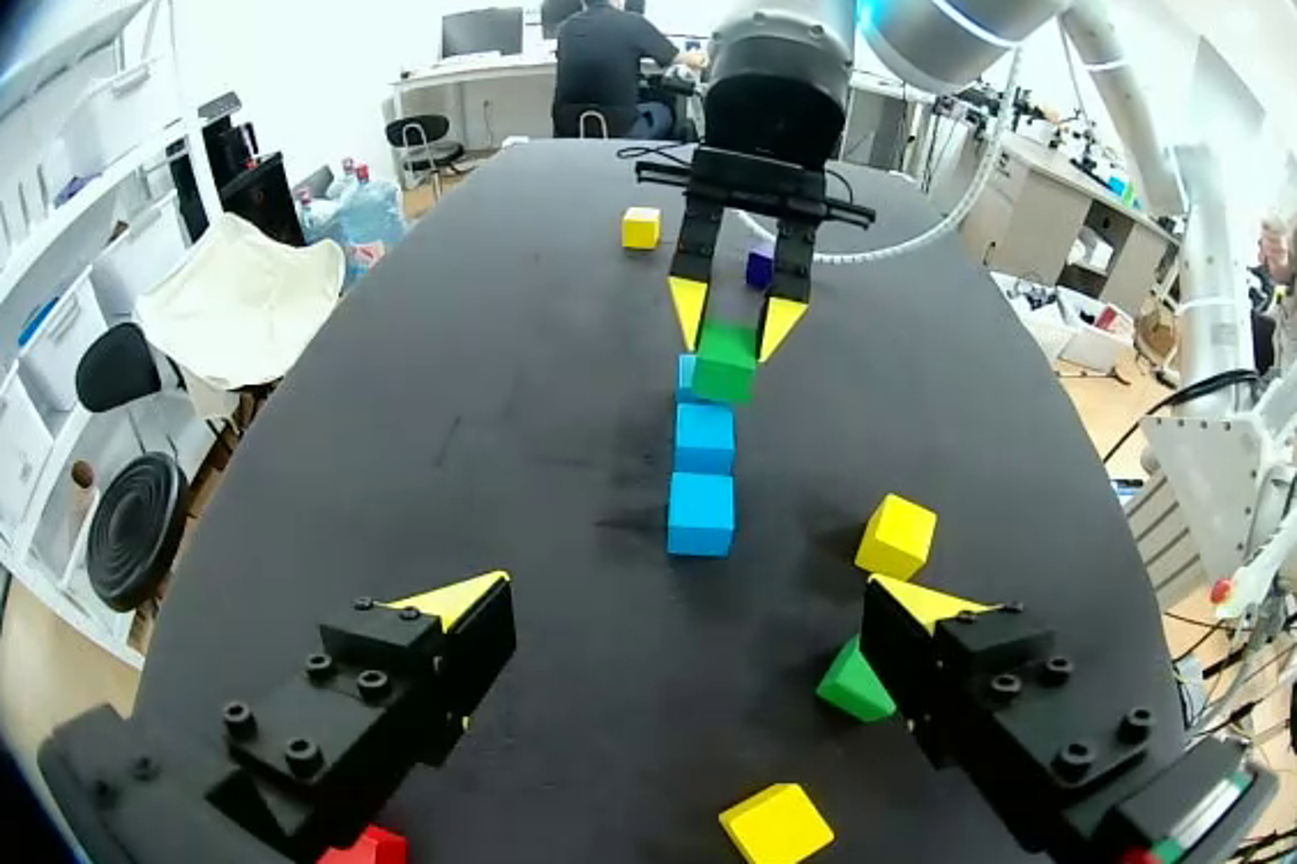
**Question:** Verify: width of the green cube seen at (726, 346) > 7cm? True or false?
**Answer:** False.

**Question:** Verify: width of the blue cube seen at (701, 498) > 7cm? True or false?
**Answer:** False.

